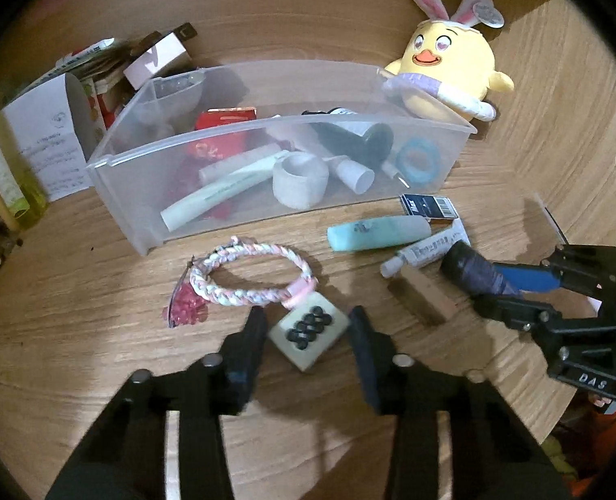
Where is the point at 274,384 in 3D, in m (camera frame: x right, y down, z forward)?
(-0.016, 0.066, 0.109)

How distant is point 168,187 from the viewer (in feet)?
0.382

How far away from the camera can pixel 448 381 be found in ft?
0.215

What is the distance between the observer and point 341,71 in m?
0.227

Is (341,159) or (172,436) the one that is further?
(341,159)

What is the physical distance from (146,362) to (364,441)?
121 mm

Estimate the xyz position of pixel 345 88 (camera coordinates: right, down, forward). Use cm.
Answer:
(4.4, -19.0, 24.7)

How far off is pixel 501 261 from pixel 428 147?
11.5 cm

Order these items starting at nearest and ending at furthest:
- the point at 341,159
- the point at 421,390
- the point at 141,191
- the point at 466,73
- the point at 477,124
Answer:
1. the point at 421,390
2. the point at 141,191
3. the point at 341,159
4. the point at 466,73
5. the point at 477,124

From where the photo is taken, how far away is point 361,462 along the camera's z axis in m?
0.086

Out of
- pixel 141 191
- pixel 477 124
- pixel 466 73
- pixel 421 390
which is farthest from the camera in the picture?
pixel 477 124

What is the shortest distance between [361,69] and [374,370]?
0.296 meters

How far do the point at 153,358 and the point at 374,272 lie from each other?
141mm

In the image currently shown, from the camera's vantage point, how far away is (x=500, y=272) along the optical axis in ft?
0.438

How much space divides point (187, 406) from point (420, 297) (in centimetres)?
12.0

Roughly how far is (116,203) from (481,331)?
235mm

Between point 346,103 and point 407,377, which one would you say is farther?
point 346,103

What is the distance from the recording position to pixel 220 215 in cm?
15.2

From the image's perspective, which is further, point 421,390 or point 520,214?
point 520,214

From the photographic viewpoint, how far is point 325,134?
0.124 meters

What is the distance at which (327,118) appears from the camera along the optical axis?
4.55 inches

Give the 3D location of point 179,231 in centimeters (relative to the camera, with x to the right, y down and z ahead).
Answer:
(-8.5, -1.2, 14.9)

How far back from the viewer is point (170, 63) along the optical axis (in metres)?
0.186
